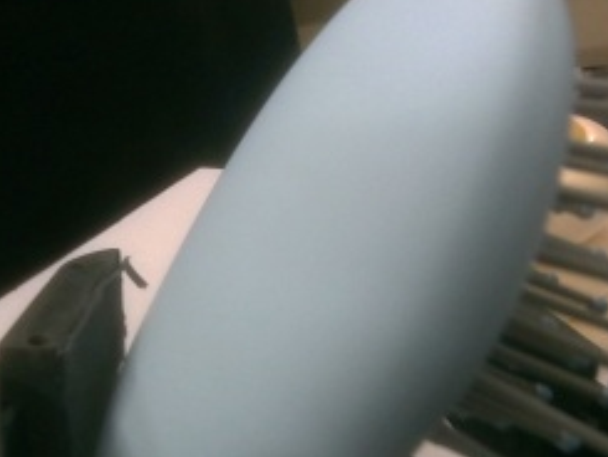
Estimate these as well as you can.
Operator: Depth of the point at (x=102, y=147) from the viewer in m?
Robot: 1.33 m
Operator: the depth at the point at (x=318, y=1) in m?
Robot: 1.87 m
Operator: For the point at (x=207, y=75) and the point at (x=88, y=113), how much farther from the camera is the first in m?
Robot: 0.23 m
Operator: How far away from the viewer does the point at (x=80, y=115) sit in m?
Robot: 1.28 m
Operator: Check whether the distance from the camera to the point at (x=85, y=21) is below 3 m. Reply YES or NO.
Robot: YES
Operator: Guess how far the point at (x=18, y=152) is from the lens. I need it in m.
Robot: 1.17 m
